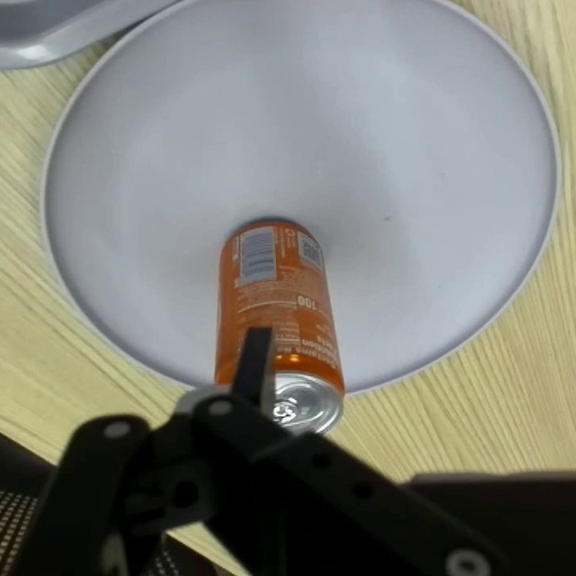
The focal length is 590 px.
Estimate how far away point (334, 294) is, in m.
0.350
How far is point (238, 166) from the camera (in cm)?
28.7
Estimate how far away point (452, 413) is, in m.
0.457
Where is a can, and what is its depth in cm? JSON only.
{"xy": [272, 293], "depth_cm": 26.3}
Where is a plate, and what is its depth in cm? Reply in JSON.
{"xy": [339, 114], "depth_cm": 27.6}
